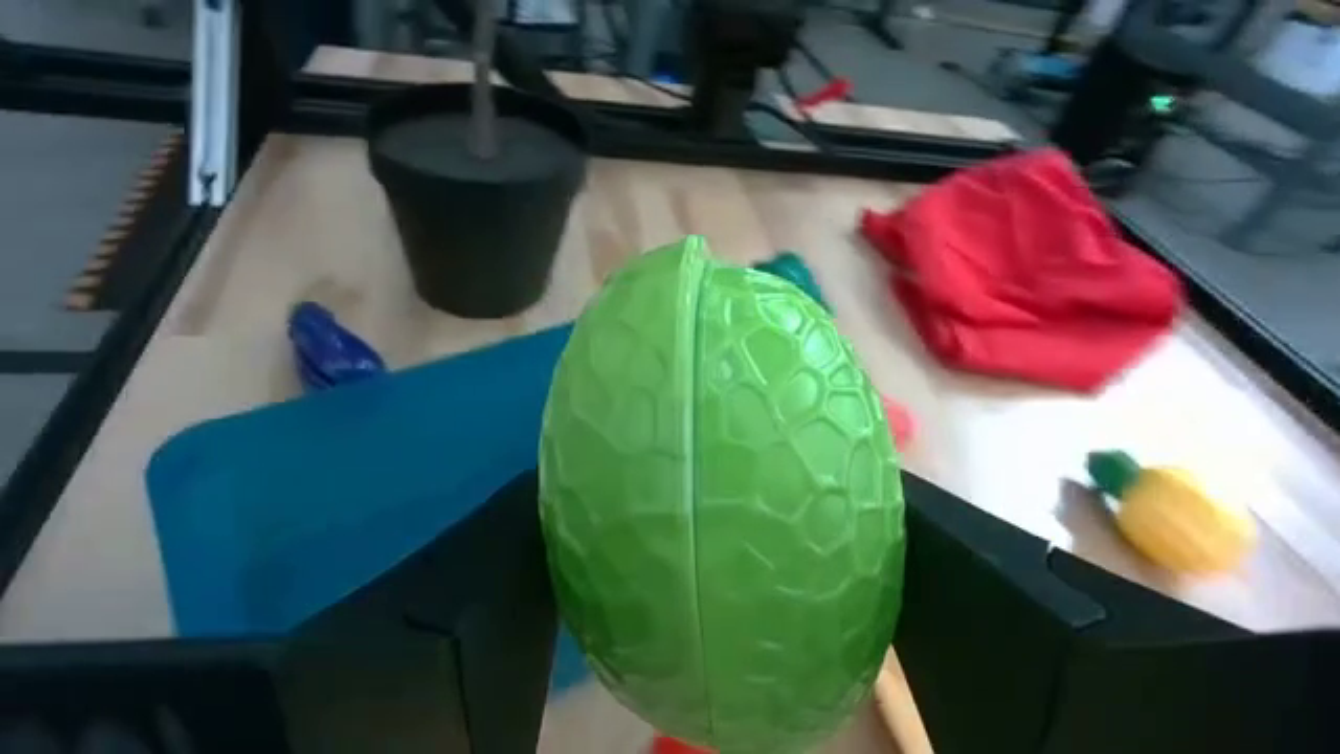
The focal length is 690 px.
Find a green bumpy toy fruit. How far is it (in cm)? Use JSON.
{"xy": [723, 491], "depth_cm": 7.3}
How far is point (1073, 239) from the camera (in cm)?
50.9
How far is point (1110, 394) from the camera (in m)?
0.44
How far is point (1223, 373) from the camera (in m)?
0.48
